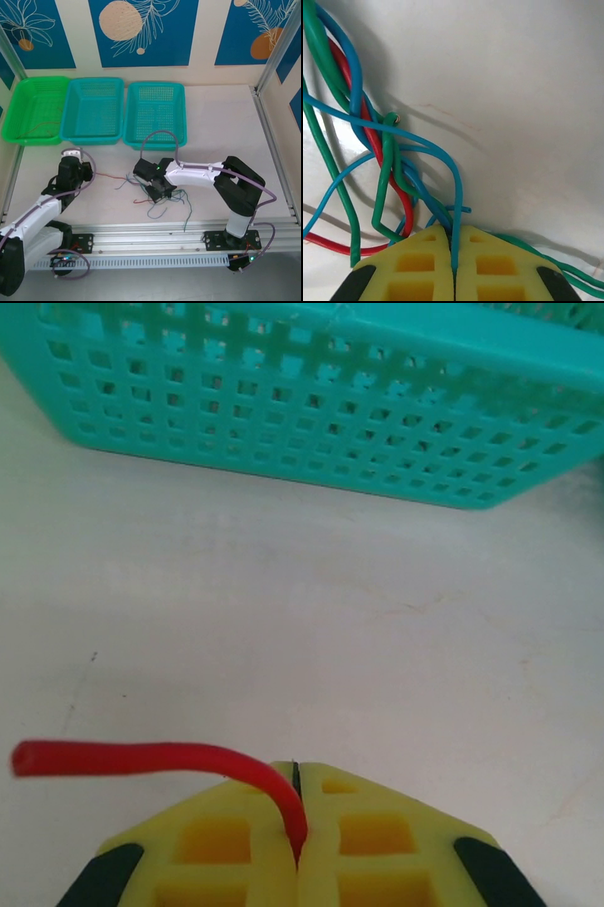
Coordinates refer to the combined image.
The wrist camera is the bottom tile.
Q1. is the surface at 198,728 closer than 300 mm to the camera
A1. Yes

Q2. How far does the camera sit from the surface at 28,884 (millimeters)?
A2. About 135 mm from the camera.

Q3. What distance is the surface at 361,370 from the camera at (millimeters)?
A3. Its depth is about 134 mm.

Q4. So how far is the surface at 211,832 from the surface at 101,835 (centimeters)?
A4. My estimate is 9.1 cm.

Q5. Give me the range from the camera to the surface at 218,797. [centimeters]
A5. Maybe 7.7 cm.

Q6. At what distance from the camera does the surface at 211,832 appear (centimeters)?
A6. Looks like 7.2 cm.

